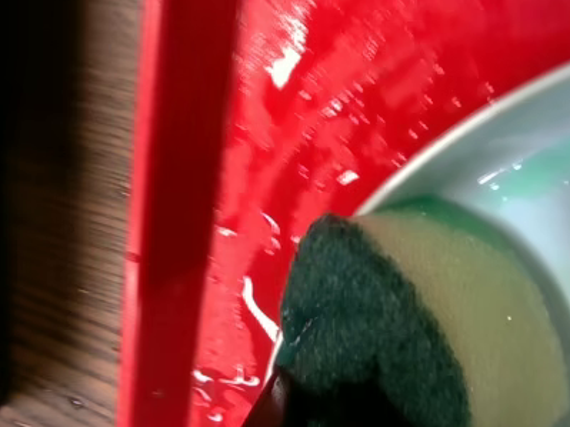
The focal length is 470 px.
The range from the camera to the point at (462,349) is 7.4 centimetres.
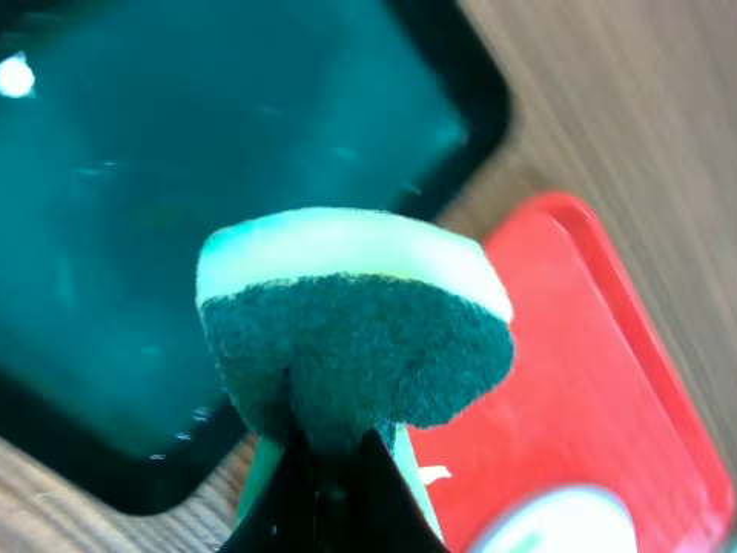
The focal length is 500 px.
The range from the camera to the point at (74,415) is 21.9 centimetres.
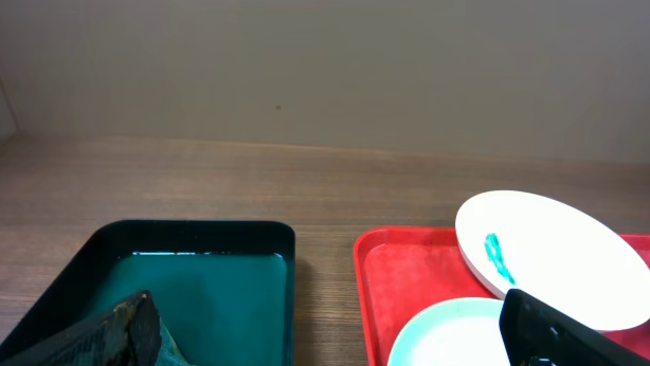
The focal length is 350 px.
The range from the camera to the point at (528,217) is 40.2 centimetres.
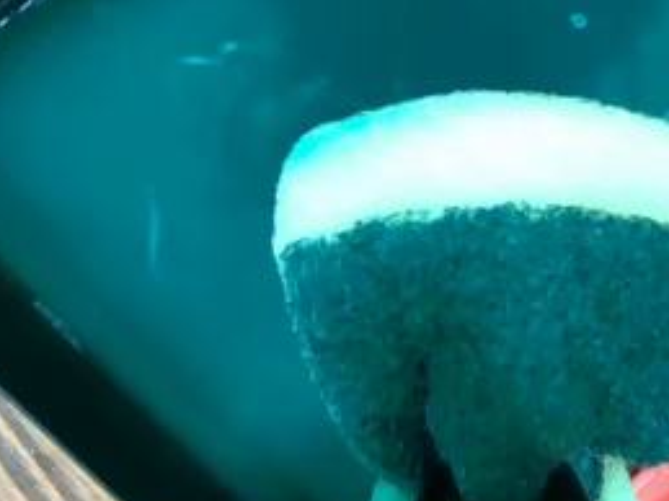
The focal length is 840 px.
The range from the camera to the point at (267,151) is 24.2 centimetres.
